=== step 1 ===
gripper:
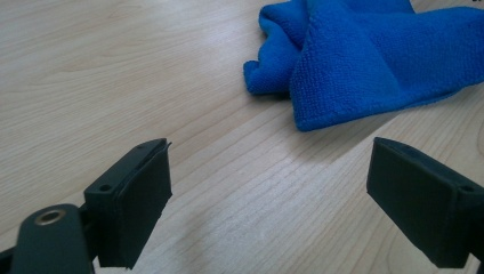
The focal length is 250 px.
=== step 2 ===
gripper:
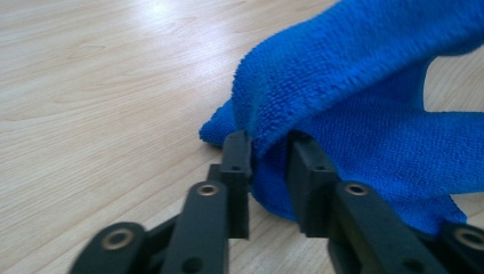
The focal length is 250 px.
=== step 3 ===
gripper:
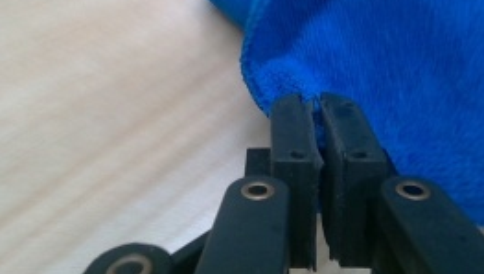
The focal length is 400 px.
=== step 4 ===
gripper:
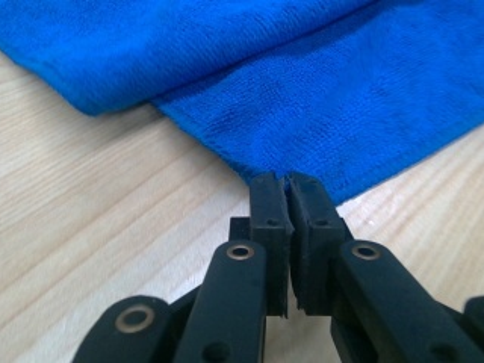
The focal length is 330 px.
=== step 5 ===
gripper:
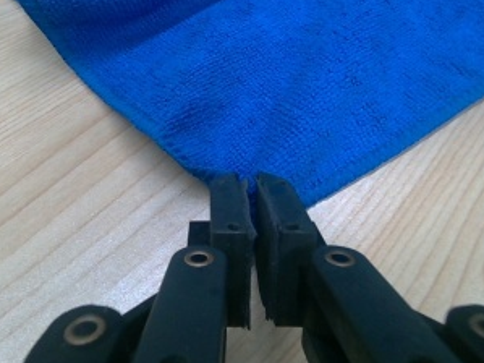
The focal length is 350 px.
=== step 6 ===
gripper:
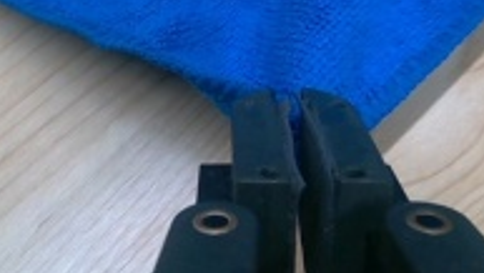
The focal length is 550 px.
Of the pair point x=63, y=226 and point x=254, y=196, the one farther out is point x=63, y=226.
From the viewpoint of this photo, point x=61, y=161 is 5.2 inches away.
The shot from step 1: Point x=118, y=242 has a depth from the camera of 2.5 inches.
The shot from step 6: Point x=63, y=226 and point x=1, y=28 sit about 2.3 inches from each other.
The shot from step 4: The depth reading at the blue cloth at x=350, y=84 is 5.0 inches.
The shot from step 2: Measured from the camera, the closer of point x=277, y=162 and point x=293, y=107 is point x=293, y=107.
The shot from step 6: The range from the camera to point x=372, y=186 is 2.9 inches.
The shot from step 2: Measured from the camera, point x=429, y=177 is 4.8 inches away.
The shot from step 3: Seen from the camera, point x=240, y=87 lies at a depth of 5.9 inches.
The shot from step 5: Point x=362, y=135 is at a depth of 4.5 inches.
